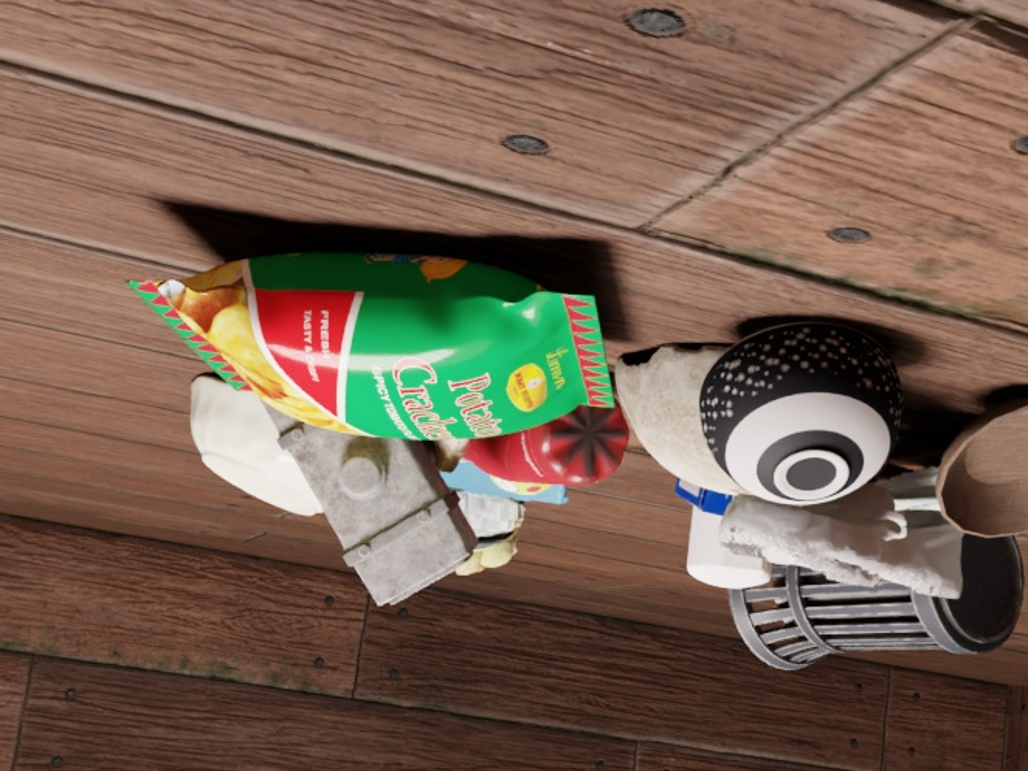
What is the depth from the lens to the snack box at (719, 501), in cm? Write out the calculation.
Edge pixels: (677, 495), (933, 491)
Real size parallel to the image plane ~ 21.2 cm
Apparent size = sqrt((933 - 677)**2 + (495 - 491)**2) = 256 px
Focal length ~ 1420 px
Distance = focal length * real size / apparent size = 1420 * 21.2 / 256 = 117.6 cm
